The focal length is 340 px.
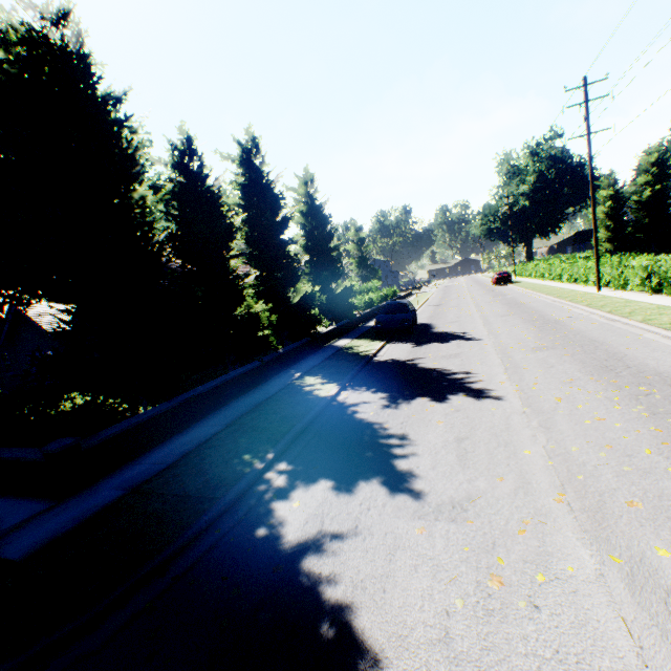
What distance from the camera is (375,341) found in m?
16.3

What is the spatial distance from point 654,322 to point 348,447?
447 inches

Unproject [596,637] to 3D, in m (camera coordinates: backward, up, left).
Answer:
(-2.49, -2.25, -1.93)

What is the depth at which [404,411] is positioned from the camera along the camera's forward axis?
24.2 feet

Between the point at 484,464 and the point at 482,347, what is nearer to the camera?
the point at 484,464

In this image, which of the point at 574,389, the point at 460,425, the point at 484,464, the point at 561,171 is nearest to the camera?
the point at 484,464

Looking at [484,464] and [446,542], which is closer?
[446,542]

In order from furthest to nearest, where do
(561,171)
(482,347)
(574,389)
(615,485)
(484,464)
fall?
(561,171) → (482,347) → (574,389) → (484,464) → (615,485)

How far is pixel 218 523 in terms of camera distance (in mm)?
4613

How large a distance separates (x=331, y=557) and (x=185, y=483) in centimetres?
317

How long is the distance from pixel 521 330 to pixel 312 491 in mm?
11786

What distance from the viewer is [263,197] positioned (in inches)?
622

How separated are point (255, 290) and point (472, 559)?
1378 cm

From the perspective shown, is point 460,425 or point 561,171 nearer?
point 460,425

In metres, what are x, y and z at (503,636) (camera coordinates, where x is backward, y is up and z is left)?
(-2.61, -2.34, -1.31)

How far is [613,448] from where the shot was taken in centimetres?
477

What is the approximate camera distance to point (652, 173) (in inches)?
1690

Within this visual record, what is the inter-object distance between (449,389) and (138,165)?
983 cm

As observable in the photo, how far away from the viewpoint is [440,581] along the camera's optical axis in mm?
3172

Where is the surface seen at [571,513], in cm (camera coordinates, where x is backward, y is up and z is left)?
(-371, -197, -262)

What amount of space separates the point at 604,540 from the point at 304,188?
71.6ft

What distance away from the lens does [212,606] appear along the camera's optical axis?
3.31m

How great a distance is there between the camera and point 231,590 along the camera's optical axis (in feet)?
11.3
